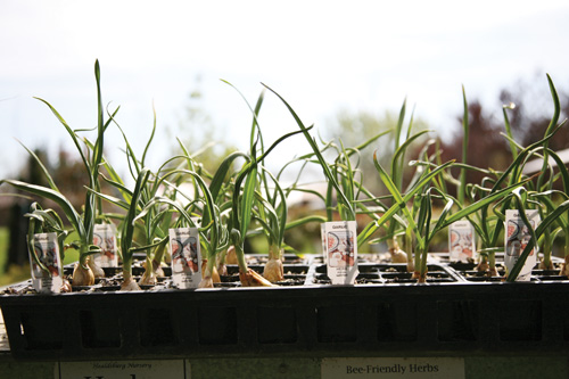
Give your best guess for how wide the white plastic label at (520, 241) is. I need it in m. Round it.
0.03m

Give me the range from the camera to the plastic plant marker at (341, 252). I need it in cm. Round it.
73cm

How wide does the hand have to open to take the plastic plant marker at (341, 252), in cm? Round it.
3cm

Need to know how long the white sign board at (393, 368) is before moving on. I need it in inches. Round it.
5in

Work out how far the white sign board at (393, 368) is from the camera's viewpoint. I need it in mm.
727mm

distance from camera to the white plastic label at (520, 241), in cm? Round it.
73cm

